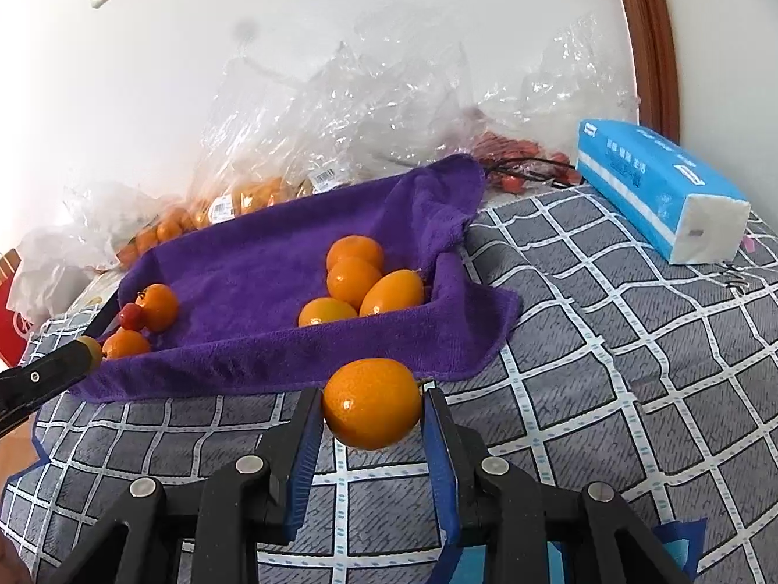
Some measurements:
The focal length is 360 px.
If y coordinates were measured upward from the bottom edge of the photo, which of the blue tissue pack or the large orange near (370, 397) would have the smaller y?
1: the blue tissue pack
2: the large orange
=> 2
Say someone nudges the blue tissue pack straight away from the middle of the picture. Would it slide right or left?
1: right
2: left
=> 1
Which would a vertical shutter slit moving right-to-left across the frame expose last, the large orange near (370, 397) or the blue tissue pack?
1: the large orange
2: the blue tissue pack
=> 1
